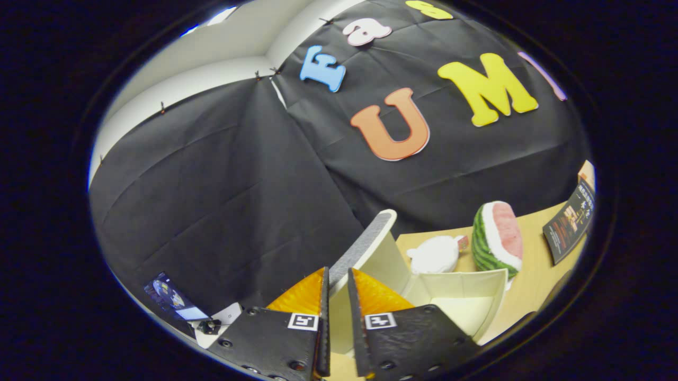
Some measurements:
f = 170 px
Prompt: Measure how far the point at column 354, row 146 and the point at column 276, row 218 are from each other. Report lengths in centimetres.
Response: Approx. 54.6 centimetres

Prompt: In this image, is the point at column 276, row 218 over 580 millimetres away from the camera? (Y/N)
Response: Y

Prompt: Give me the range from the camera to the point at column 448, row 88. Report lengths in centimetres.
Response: Approx. 41.9 centimetres

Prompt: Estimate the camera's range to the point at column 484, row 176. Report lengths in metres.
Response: Approx. 0.483 metres

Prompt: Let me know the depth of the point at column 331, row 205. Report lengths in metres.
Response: Approx. 0.889 metres

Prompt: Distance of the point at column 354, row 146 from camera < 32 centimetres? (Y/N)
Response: N

